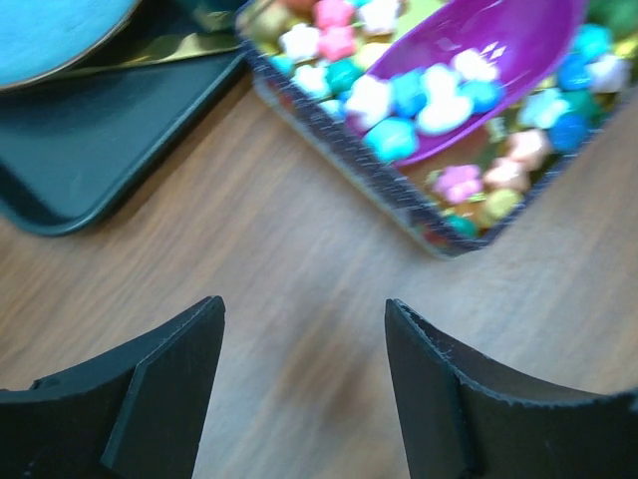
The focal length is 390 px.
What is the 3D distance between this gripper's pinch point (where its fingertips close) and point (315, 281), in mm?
76

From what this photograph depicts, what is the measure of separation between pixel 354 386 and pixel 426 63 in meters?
0.178

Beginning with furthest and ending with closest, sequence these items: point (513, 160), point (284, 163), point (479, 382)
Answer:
1. point (284, 163)
2. point (513, 160)
3. point (479, 382)

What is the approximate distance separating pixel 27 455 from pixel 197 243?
184 millimetres

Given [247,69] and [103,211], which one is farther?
[247,69]

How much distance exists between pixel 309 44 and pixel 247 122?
0.196 ft

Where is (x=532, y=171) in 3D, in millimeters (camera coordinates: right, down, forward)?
(116, -40, 216)

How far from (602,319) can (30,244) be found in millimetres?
340

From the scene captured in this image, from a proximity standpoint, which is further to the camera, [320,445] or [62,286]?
[62,286]

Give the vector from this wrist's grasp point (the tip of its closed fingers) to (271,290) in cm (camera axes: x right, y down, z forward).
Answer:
(-2.3, 0.3, 7.7)

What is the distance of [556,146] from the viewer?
0.694 ft

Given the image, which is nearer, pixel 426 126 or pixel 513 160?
pixel 426 126

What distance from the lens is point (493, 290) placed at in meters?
0.218

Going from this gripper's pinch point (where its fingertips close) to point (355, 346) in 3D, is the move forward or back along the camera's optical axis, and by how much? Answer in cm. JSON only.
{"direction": "forward", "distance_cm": 6.9}

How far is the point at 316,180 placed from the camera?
0.235 metres

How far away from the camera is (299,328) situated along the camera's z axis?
220mm

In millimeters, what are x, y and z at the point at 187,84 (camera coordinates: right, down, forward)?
(-89, -102, 249)

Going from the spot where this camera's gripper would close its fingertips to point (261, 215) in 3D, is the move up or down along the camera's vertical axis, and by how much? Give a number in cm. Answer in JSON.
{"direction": "up", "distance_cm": 4.1}

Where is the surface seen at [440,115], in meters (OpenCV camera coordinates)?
(0.056, -0.063, 0.191)

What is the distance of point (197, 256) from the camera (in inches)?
9.08

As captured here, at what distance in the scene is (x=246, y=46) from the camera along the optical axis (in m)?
0.198

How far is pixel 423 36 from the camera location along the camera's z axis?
197 mm

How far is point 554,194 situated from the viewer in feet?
0.743

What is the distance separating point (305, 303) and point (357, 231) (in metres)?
0.052

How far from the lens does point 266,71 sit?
201 millimetres

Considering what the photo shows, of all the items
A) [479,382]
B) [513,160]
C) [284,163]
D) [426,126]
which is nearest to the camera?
[479,382]

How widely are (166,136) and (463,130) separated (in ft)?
0.535
